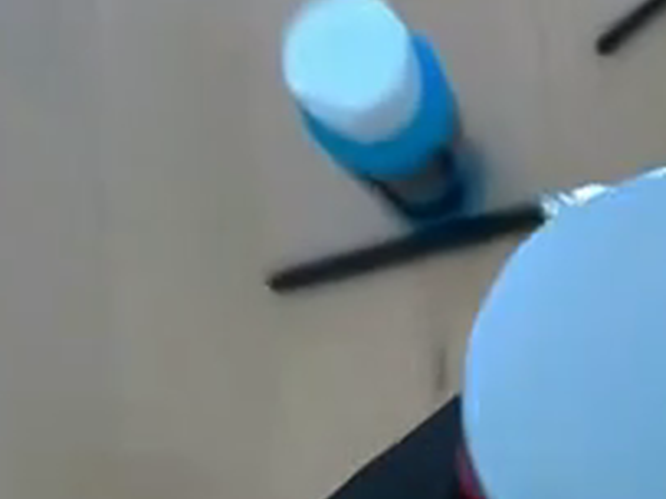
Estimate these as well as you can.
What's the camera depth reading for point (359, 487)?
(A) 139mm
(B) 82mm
(B) 82mm
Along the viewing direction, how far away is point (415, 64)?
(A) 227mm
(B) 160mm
(A) 227mm
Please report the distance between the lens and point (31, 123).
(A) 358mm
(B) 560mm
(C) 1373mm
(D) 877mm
(A) 358mm
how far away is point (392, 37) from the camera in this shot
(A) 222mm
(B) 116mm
(A) 222mm
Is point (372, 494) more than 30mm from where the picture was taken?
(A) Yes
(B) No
(A) Yes
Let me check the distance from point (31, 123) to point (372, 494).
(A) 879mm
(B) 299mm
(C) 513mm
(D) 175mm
(B) 299mm
